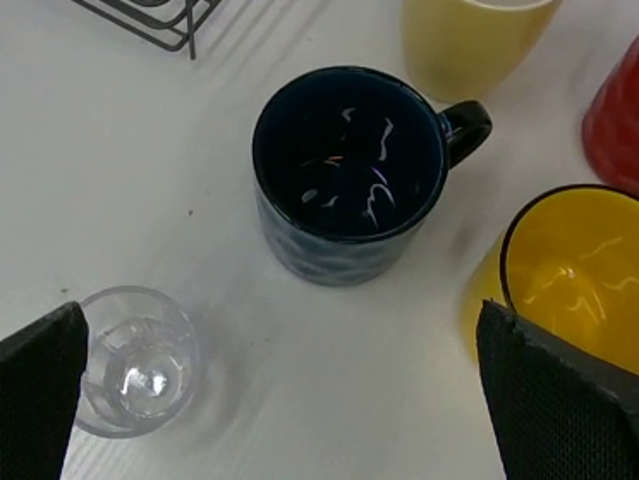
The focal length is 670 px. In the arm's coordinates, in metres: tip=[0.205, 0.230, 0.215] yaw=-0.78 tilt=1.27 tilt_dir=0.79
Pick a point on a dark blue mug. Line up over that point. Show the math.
Dark blue mug: pixel (352, 152)
Where the gripper would land: (280, 427)
Error right in the image ≈ 0.040 m
Error up in the image ≈ 0.139 m
Image right, in the arm's axes = (cos(yaw), sin(yaw)) = (cos(-0.78), sin(-0.78)) = (0.711, -0.703)
Image up, in the arm's axes = (-sin(yaw), cos(yaw)) = (0.703, 0.711)
Move = error right * image right + error up * image up = 0.040 * (0.711, -0.703) + 0.139 * (0.703, 0.711) = (0.126, 0.071) m
New position = tip + move = (0.205, 0.230) + (0.126, 0.071) = (0.331, 0.301) m
Length of the move = sqrt(0.126^2 + 0.071^2) = 0.145 m
Lined up already (within 0.02 m)? 0.145 >= 0.02, so no
